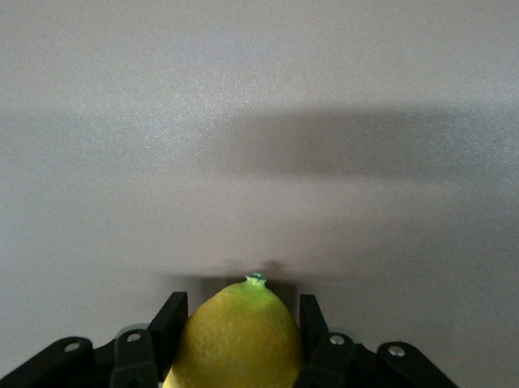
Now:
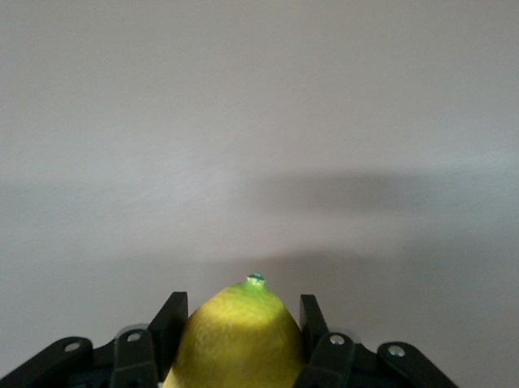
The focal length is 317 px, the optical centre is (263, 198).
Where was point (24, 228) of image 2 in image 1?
[37, 104]
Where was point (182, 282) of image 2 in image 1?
[304, 202]
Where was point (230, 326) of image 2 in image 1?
moved
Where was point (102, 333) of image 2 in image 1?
[170, 278]
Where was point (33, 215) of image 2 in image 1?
[51, 83]
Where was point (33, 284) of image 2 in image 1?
[61, 198]
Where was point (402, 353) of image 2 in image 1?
on the gripper
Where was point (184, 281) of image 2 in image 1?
[307, 200]
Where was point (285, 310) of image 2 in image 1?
moved
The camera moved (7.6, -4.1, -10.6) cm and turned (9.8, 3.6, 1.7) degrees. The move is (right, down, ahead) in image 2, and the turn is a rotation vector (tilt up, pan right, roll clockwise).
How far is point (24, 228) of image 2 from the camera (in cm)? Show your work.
Match in image 1: (37, 104)
Lens distortion: small
With the camera's turn undone = (37, 104) rotated by (-9.8, -3.6, -1.7) degrees = (12, 165)
Shift in y = 165 - 228 = -63 px
Pixels from centre = 165 - 198 = -33 px
Depth = (focal length * move down - pixels from centre * move ahead) / shift = (317 * (-4.1) - (-33) * (-10.6)) / (-63) = (-1299.7 - 349.8) / (-63) = -1649.5 / (-63) = 26.2 cm
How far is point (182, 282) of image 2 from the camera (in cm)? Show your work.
Match in image 1: (304, 202)
Lens distortion: small
With the camera's turn undone = (304, 202) rotated by (-9.8, -3.6, -1.7) degrees = (285, 256)
Shift in x = 285 - 182 = 103 px
Pixels from centre = 285 - 263 = 22 px
Depth = (focal length * move right - pixels from centre * move ahead) / shift = (317 * 7.6 - 22 * (-10.6)) / 103 = (2409.2 - (-233.2)) / 103 = 2642.4 / 103 = 25.7 cm
